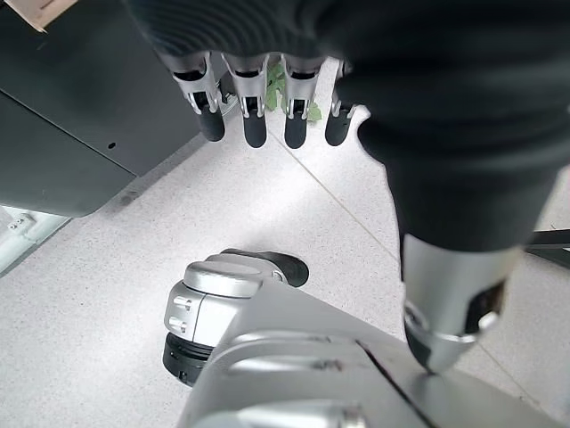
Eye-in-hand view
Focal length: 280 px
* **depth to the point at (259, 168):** 72 cm
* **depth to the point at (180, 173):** 69 cm
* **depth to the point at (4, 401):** 56 cm
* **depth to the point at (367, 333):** 11 cm
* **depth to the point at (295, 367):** 7 cm
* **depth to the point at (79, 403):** 58 cm
